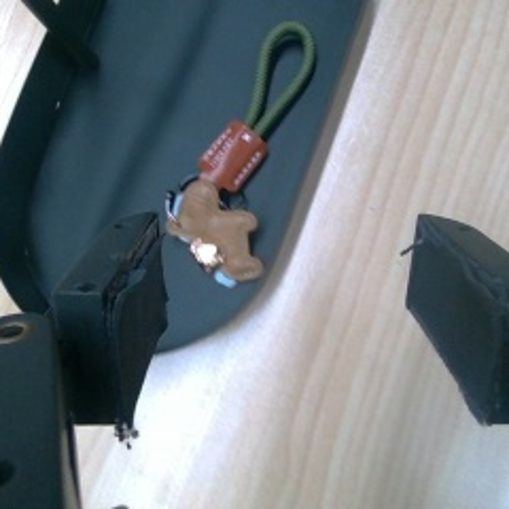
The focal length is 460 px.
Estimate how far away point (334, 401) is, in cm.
23.3
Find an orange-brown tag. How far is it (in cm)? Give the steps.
Pixel: (234, 153)
Opposite edges: (212, 182), (253, 134)
Size in the image = √((253 − 212)² + (182 − 134)²) = 63 px
Physical size ≈ 3.3 cm
Distance = focal length × physical size ÷ size in the image = 460 × 3.3 ÷ 63 = 24.1 cm
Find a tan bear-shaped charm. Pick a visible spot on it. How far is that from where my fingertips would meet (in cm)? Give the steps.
Where the fingertips would meet: pixel (279, 234), depth ≈ 10.8 cm
Tan bear-shaped charm: pixel (211, 227), depth ≈ 23.7 cm
Forward = object depth − fingertip depth = 23.7 − 10.8 = 12.9 cm
Right of the fingertips ≈ -2.9 cm
Down from the fingertips ≈ -0.9 cm
Total distance = √(forward² + right² + down²) = √(12.9² + (-2.9)² + (-0.9)²) = 13.3 cm
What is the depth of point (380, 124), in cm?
24.6
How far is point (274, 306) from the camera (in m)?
0.242
